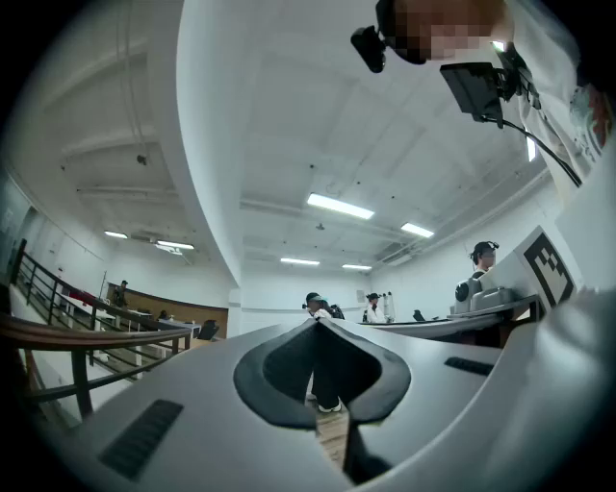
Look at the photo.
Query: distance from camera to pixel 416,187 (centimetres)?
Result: roughly 292.9 centimetres
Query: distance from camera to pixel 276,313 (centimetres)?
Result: roughly 485.0 centimetres
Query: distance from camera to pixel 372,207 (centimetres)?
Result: roughly 353.1 centimetres
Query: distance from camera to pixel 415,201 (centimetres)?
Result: roughly 332.2 centimetres
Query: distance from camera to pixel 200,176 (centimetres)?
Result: roughly 103.1 centimetres
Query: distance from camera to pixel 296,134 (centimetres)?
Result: roughly 198.4 centimetres
